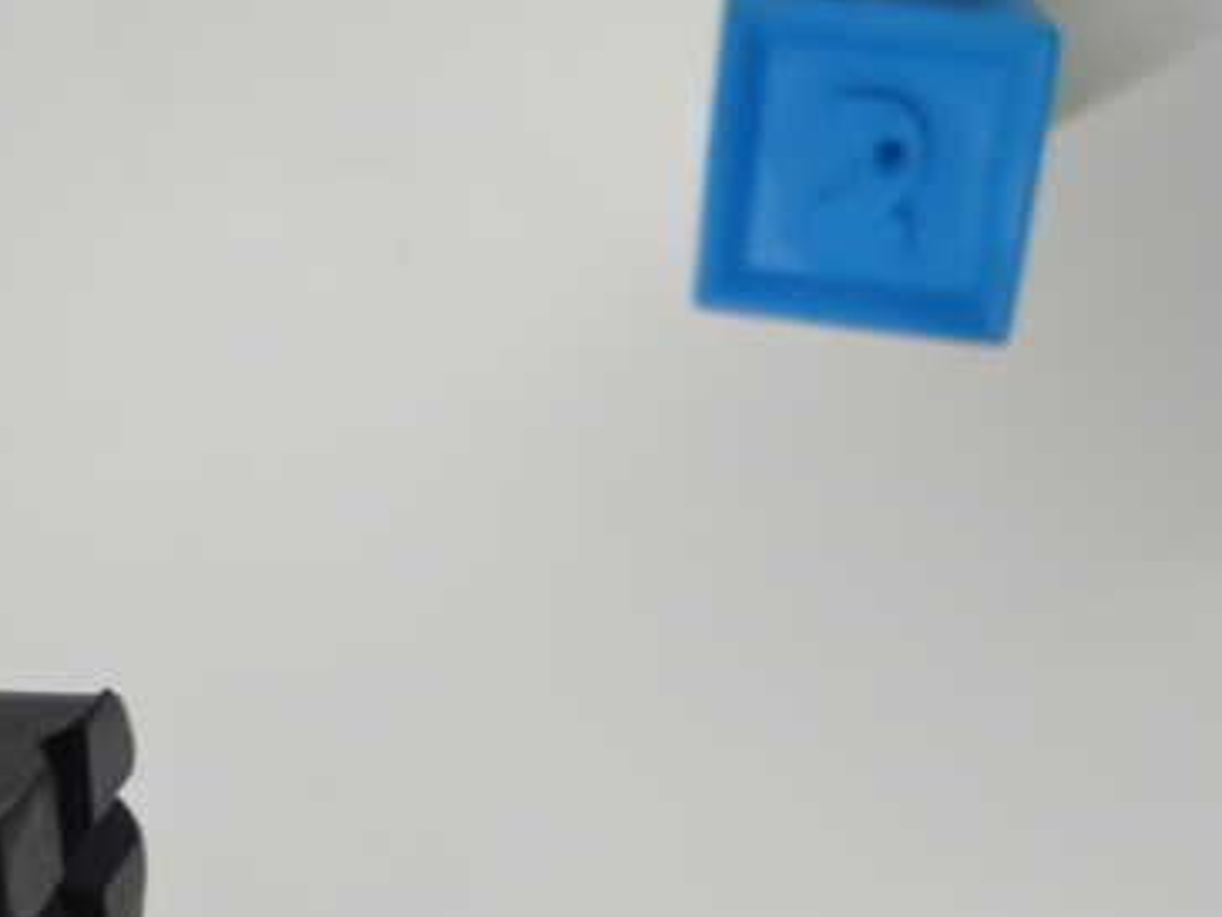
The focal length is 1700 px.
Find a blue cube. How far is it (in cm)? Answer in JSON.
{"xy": [881, 99], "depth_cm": 27.1}
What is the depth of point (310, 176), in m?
0.380
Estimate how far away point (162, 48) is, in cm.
37.2
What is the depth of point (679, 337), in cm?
39.1
